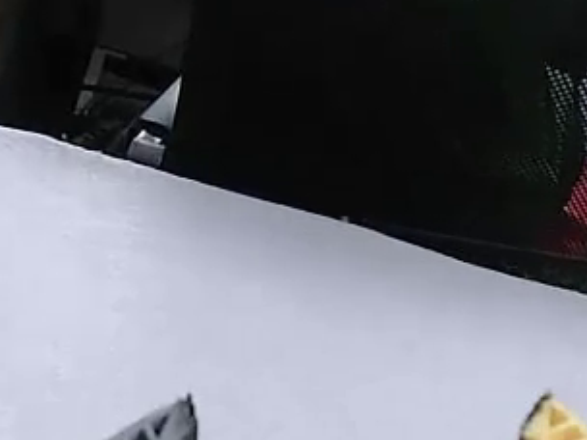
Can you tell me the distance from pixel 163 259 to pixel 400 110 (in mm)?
280

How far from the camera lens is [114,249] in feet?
1.475

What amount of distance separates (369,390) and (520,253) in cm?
35.2

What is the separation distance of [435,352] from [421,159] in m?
0.271

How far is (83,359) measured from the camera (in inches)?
14.67

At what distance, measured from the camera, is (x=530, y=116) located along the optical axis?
2.155ft

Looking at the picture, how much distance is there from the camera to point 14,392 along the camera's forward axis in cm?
34.5

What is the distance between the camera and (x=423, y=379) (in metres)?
0.427

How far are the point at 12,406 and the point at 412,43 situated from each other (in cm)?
40.0

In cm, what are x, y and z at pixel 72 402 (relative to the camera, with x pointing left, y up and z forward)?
(9.0, -7.4, 34.9)

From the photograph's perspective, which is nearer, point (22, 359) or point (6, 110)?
point (22, 359)

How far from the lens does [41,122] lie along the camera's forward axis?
79.58 inches

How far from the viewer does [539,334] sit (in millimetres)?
491

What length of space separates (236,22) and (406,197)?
19.9cm

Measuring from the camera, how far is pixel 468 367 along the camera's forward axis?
44.5cm

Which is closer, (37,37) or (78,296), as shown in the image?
(78,296)

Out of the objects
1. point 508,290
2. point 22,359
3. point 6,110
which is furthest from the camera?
point 6,110

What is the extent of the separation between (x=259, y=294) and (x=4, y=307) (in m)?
0.129

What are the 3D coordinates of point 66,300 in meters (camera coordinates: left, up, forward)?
(0.106, -0.038, 0.404)

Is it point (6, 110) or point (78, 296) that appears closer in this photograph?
point (78, 296)

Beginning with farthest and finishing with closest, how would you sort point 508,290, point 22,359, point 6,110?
point 6,110 > point 508,290 > point 22,359

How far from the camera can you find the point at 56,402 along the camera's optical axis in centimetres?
34.6

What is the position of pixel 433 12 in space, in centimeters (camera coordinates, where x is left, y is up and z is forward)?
(-9.6, 14.2, 60.6)
